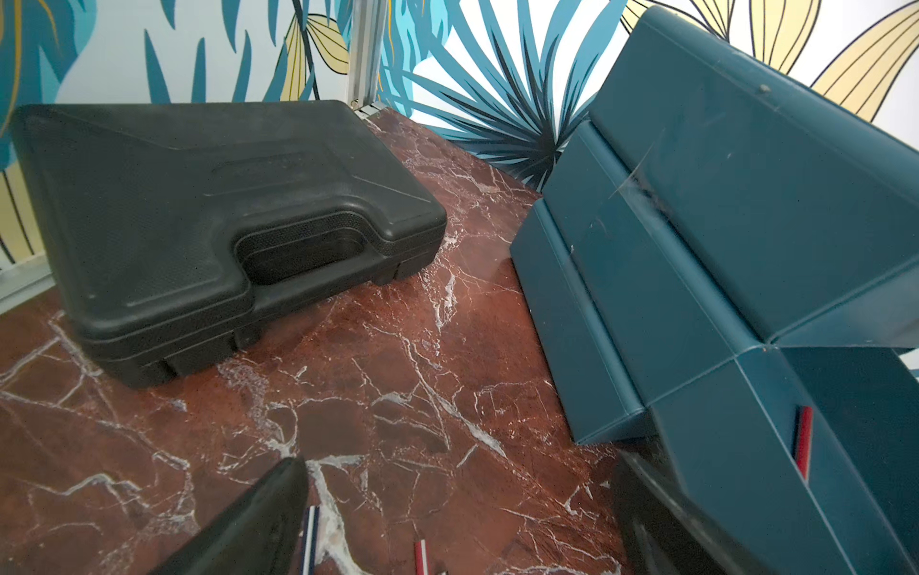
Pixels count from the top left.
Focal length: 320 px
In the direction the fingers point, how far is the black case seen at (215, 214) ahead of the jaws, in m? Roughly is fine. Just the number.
0.13

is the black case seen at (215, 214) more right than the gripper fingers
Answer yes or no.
no

